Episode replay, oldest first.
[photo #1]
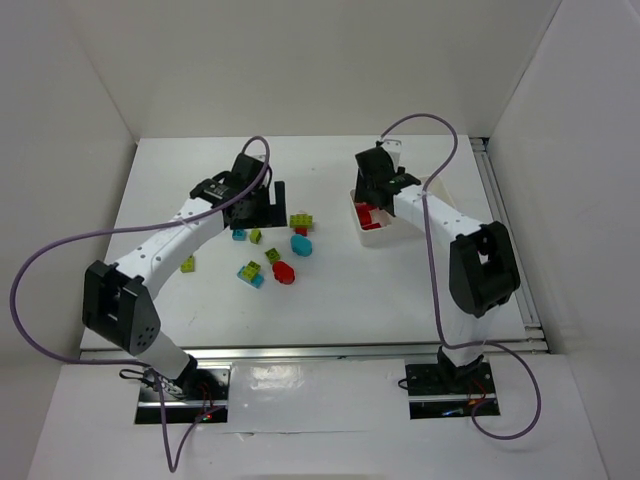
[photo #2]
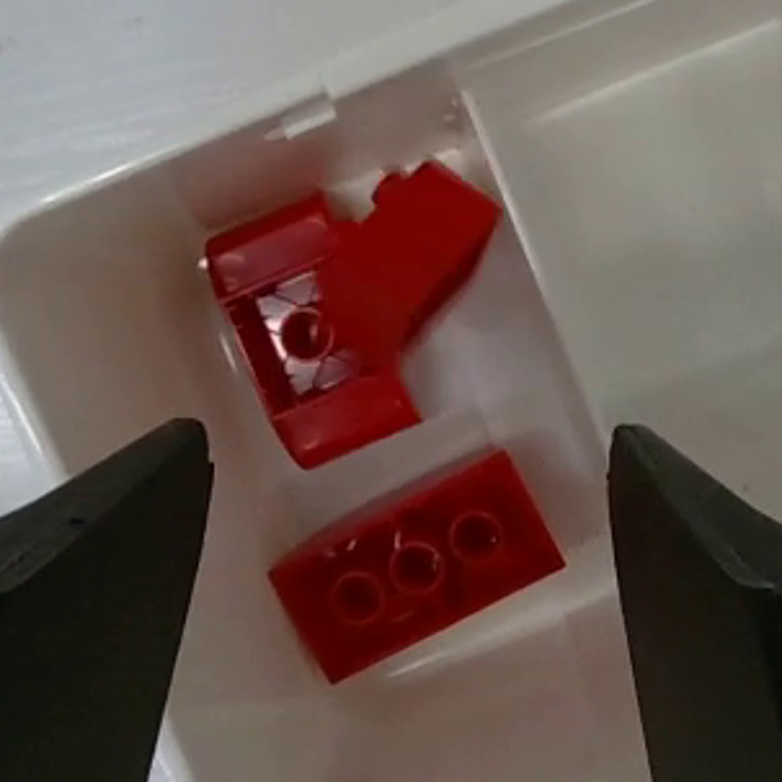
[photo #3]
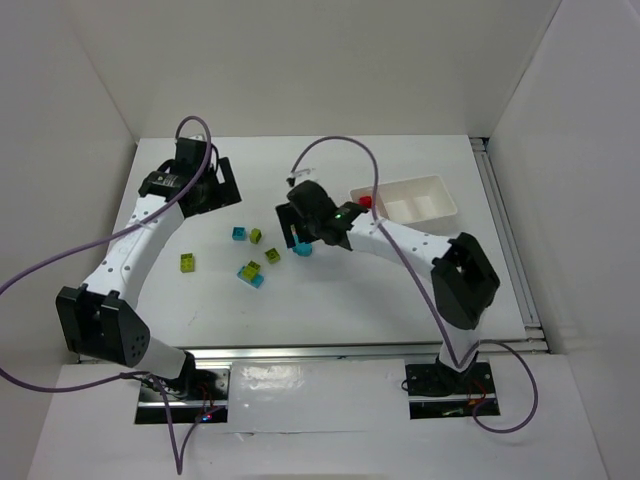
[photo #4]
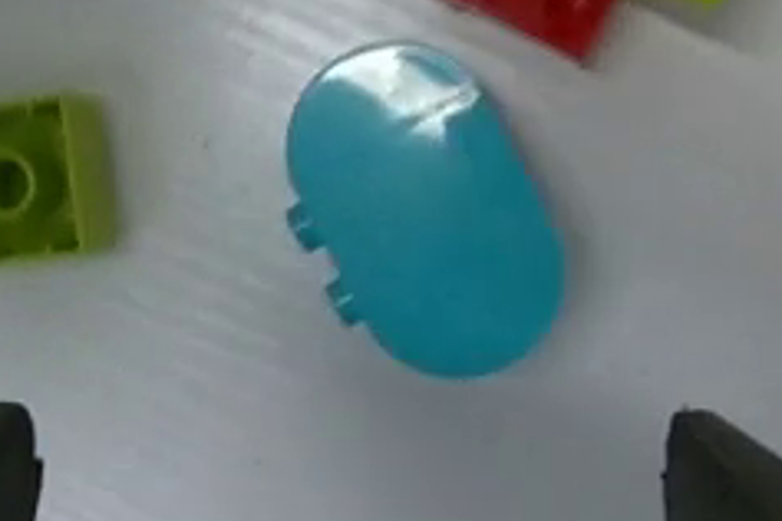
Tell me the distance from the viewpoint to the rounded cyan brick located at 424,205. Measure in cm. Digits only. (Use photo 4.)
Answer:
23.2
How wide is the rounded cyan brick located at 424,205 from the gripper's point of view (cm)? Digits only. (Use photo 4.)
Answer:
4.0
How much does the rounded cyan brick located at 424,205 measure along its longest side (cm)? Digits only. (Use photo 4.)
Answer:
6.3
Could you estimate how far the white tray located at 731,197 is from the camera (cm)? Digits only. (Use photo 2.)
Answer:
25.5
